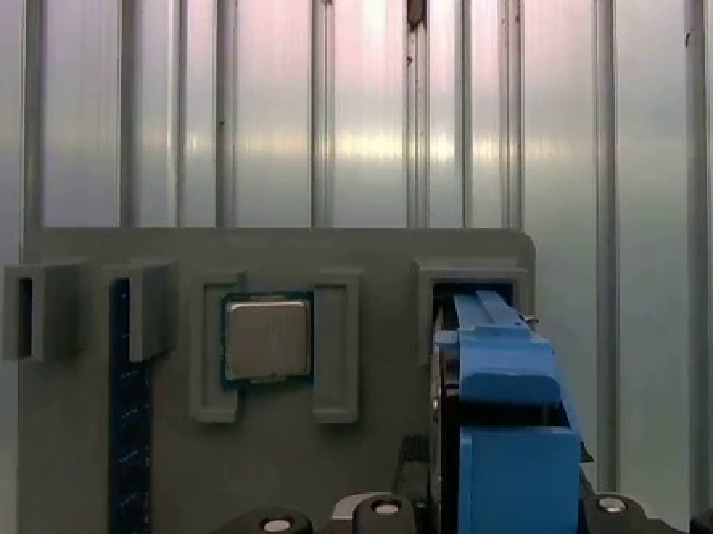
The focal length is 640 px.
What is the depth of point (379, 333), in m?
0.26
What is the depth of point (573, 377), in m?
0.27
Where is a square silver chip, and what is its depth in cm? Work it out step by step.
Location: (267, 325)
Endpoints: (268, 296), (268, 380)
Span in pixels = 380 - 296 = 84 px
Real span ≈ 3.3 cm
Distance = focal length × real span / span in pixels = 640 × 3.3 / 84 = 25.1 cm
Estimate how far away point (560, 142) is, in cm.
27.2
